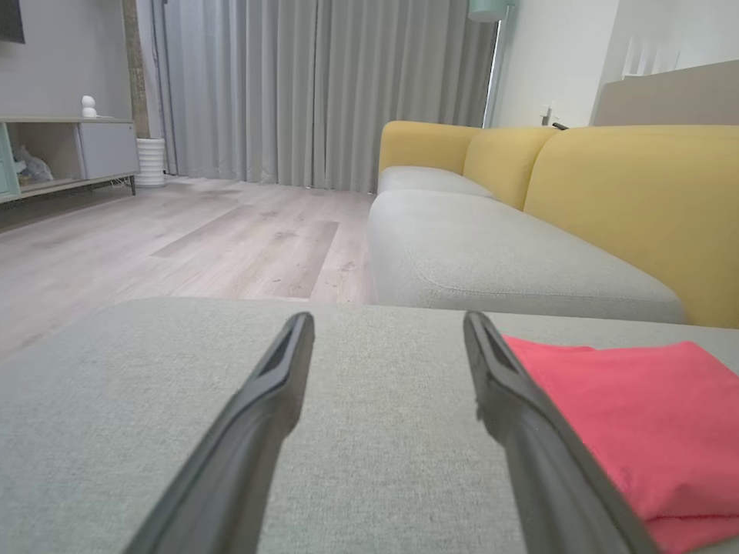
<question>Guess how far the spot at pixel 295,85 is from the lens. I need it in metres. Tell me briefly.</question>
<answer>Estimated at 3.41 m.</answer>
<question>In the actual world, the spot at pixel 546,98 is how far from the spot at pixel 658,477 in metres? Tell me briefly.</question>
<answer>2.48 m or so.</answer>
<question>How far does the camera sit from the spot at pixel 546,98 in metres? Tell me briefly.</question>
<answer>Depth: 2.19 m.</answer>
